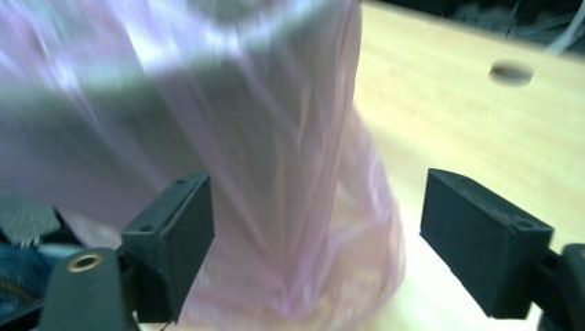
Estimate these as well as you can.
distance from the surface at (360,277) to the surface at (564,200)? ~20.2 cm.
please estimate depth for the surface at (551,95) ~36.6 cm.
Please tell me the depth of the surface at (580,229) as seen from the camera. ~25.0 cm.
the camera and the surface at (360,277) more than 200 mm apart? Yes.
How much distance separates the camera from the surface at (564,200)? ~26.9 cm.
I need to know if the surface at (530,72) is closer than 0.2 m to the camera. No.
